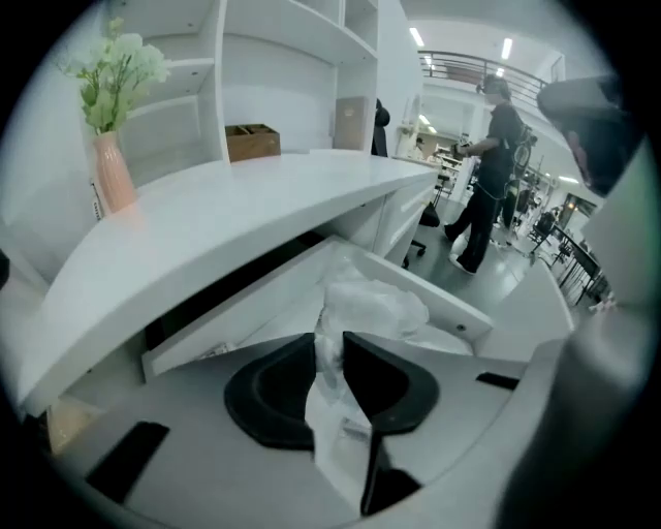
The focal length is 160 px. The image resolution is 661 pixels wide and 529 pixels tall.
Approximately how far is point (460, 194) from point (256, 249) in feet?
15.068

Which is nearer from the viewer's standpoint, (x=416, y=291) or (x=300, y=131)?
(x=416, y=291)

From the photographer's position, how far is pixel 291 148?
60.4 cm

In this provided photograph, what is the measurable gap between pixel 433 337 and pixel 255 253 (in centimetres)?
23.3

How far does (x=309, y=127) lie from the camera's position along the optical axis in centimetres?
61.0

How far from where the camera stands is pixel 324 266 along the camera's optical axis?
28.6cm

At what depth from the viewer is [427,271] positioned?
1.130m

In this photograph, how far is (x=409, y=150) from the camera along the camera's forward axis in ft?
4.633

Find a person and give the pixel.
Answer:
(485,175)

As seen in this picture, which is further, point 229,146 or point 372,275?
point 229,146

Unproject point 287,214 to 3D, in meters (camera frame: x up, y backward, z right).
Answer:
(0.025, -0.078, -0.021)

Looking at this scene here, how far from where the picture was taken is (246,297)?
179 mm

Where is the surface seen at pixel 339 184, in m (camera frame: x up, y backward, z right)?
(0.066, -0.125, 0.009)

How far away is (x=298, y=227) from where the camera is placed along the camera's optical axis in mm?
87

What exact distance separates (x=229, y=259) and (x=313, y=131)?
864mm

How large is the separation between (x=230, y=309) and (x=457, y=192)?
4.606 meters

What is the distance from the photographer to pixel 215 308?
161mm
